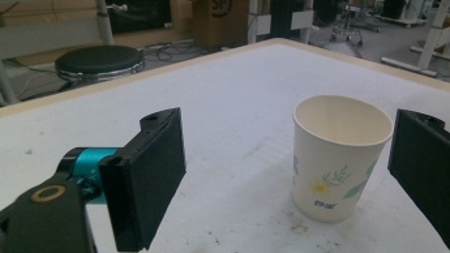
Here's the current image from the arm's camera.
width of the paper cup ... 5.7 centimeters.
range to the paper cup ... 17.7 centimeters.
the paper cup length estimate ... 9.7 centimeters.
